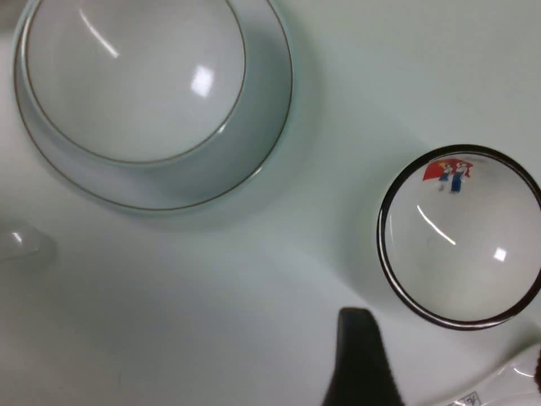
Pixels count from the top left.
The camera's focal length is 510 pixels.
Looking through the camera, pixel (322, 95) is about thirty-six centimetres away.
Looking through the camera, pixel (65, 281) is about thirty-three centimetres away.
Pixel (471, 292) is at a depth of thirty-two centimetres.
In this image, the depth of pixel (61, 56) is roughly thirty-three centimetres.
Looking through the camera, pixel (477, 102) is about thirty-seven centimetres away.
